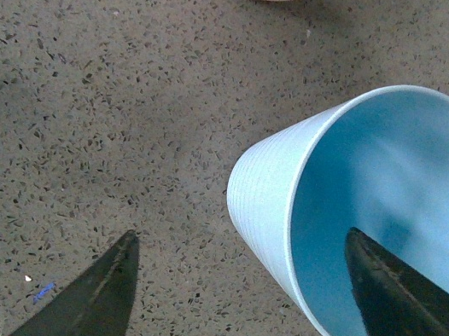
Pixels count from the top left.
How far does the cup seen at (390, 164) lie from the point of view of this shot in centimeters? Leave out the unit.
13.4
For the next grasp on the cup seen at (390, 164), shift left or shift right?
right
